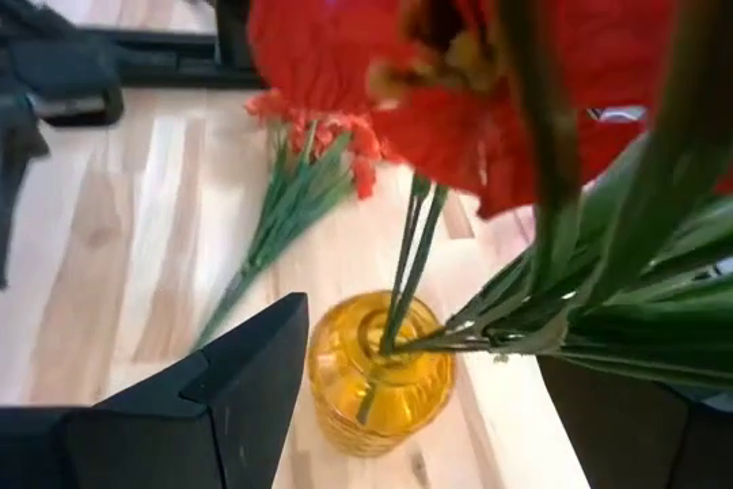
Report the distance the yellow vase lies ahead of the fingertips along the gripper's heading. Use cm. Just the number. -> 6.0
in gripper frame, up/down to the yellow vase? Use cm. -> down by 6.8
